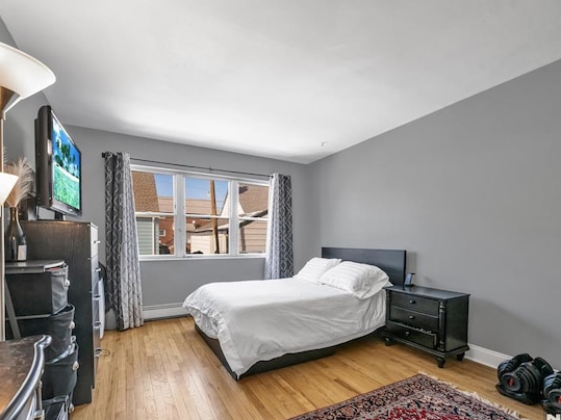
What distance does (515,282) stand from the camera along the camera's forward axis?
239 centimetres

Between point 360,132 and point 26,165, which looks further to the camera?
point 360,132

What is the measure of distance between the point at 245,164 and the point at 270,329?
283 centimetres

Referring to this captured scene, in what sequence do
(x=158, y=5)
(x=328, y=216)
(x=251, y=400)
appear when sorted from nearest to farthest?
(x=158, y=5) → (x=251, y=400) → (x=328, y=216)

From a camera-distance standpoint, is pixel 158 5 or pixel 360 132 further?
pixel 360 132

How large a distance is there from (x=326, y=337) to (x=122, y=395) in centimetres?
175

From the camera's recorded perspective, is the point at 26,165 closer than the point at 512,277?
Yes

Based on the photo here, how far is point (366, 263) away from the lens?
3.68m

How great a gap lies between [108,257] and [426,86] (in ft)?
13.1

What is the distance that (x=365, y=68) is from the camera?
2223 mm

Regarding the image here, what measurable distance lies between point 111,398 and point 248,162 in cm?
345

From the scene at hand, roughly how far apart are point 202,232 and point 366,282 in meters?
2.57

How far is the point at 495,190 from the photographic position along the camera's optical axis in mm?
2546

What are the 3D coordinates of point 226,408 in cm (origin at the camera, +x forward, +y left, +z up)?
(190, 38, -139)

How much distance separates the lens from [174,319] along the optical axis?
3819 mm

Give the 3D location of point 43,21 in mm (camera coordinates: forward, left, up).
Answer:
(1707, 1482, 1178)

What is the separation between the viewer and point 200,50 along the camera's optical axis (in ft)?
6.52

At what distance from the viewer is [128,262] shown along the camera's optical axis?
11.4ft

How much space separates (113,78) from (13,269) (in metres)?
1.74

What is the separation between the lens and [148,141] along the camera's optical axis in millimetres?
3828

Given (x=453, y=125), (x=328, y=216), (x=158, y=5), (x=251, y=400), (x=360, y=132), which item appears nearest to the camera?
(x=158, y=5)

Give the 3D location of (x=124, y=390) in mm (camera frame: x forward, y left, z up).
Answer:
(2098, 1213, -1402)

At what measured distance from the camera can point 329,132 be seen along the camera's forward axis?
3.60m
